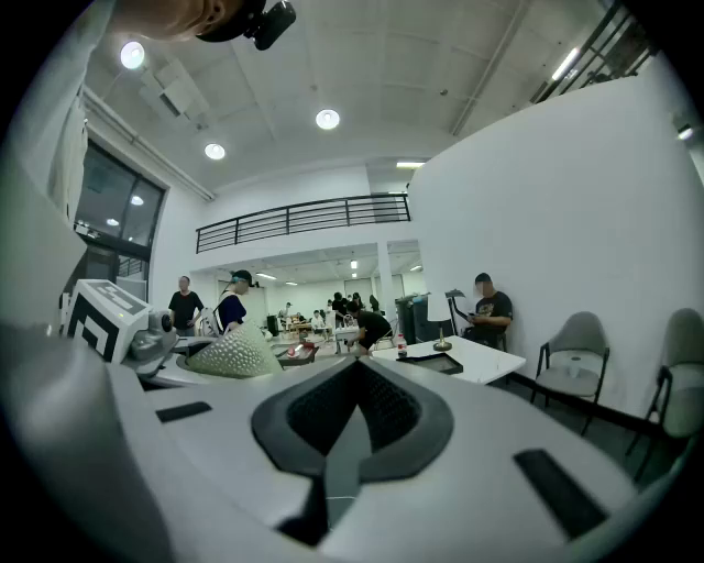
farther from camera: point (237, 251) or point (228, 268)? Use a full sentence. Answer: Comparing point (237, 251) with point (228, 268), the object at greater depth is point (228, 268).
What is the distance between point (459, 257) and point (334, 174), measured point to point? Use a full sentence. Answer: A straight line from point (459, 257) to point (334, 174) would be 3.75 m long.
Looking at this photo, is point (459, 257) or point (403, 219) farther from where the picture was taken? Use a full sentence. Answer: Between point (459, 257) and point (403, 219), the one lying at greater depth is point (403, 219).
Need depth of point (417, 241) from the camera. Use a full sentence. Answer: In camera coordinates, point (417, 241) has a depth of 3.68 m.
